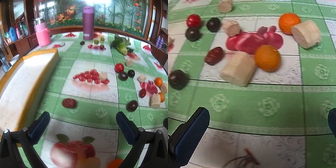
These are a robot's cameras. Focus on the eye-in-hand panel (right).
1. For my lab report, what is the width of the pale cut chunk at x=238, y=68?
33 millimetres
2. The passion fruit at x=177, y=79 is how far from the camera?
154 millimetres
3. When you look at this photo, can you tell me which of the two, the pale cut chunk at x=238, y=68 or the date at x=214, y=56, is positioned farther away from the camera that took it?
The date
